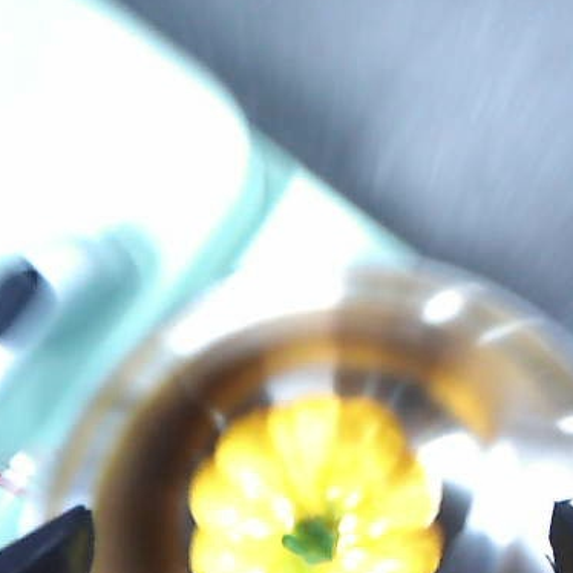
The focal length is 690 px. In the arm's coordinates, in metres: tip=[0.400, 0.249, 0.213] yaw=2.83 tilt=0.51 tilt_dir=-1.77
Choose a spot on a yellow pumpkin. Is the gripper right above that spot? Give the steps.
Yellow pumpkin: pixel (314, 544)
Where the gripper would land: (337, 498)
Offset right in the image ≈ -0.006 m
Offset up in the image ≈ -0.014 m
Image right, in the arm's axes = (cos(yaw), sin(yaw)) = (cos(2.83), sin(2.83)) = (-0.952, 0.307)
Image up, in the arm's axes = (-sin(yaw), cos(yaw)) = (-0.307, -0.952)
Move = offset right * image right + offset up * image up = -0.006 * (-0.952, 0.307) + (-0.014) * (-0.307, -0.952) = (0.010, 0.011) m
Target = tip + move = (0.400, 0.249) + (0.010, 0.011) = (0.410, 0.260) m
Distance to move = sqrt(0.010^2 + 0.011^2) = 0.015 m
Lined up (within 0.02 m)? 0.015 < 0.02, so yes
